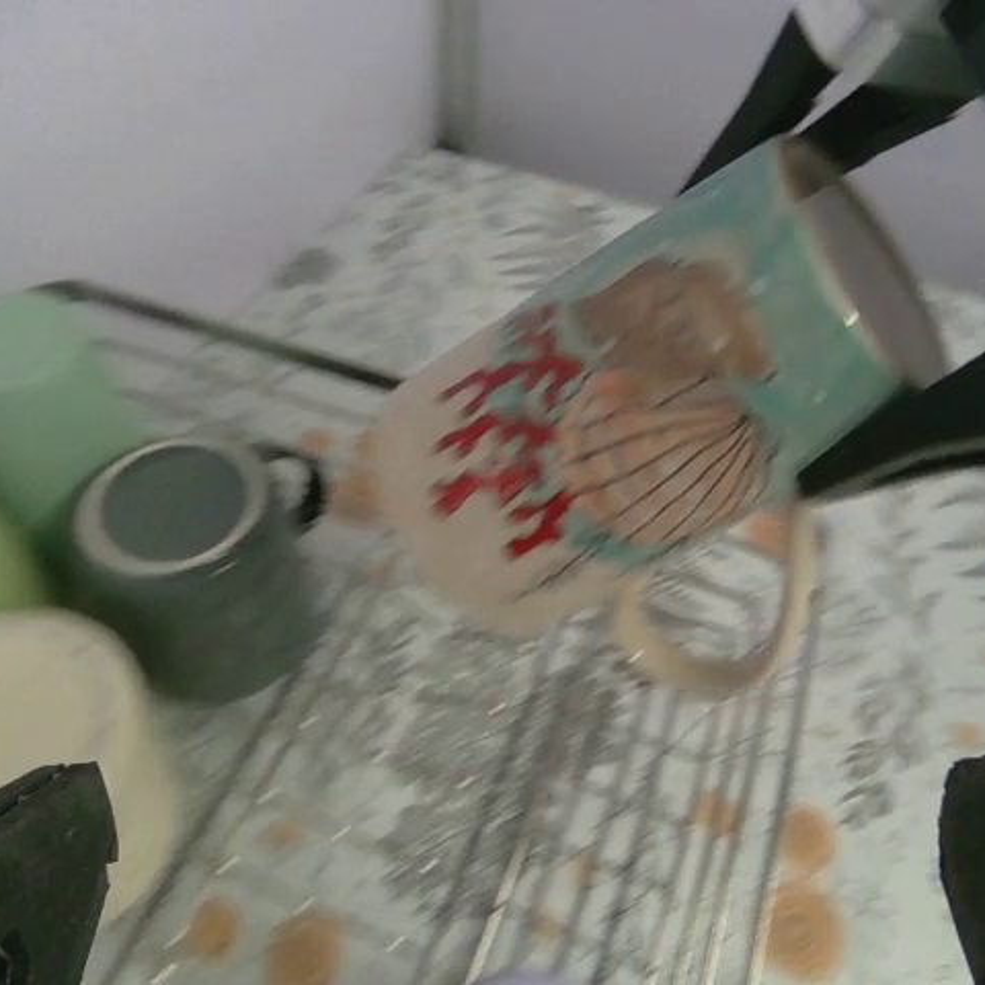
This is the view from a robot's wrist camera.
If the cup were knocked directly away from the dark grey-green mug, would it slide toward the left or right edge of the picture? right
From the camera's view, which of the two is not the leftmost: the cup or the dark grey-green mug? the cup
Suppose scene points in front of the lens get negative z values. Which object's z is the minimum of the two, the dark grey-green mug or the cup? the dark grey-green mug
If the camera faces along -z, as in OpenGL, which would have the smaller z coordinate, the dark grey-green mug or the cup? the dark grey-green mug
